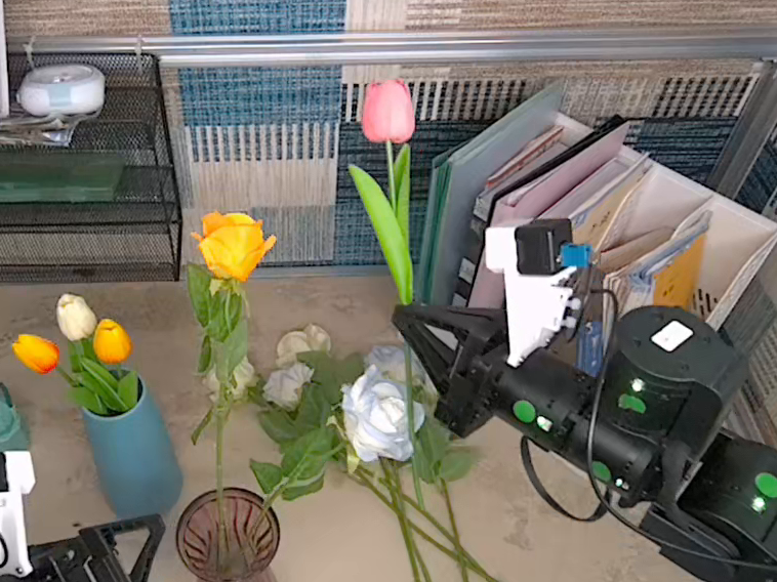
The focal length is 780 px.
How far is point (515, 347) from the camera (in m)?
0.507
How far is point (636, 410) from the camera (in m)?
0.437
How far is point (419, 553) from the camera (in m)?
0.932
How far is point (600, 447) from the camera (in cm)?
48.7
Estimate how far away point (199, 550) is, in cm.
74.0
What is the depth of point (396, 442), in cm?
62.0
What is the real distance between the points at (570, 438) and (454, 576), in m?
0.477
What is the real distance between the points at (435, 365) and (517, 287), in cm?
9.6
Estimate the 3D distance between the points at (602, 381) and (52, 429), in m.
0.795
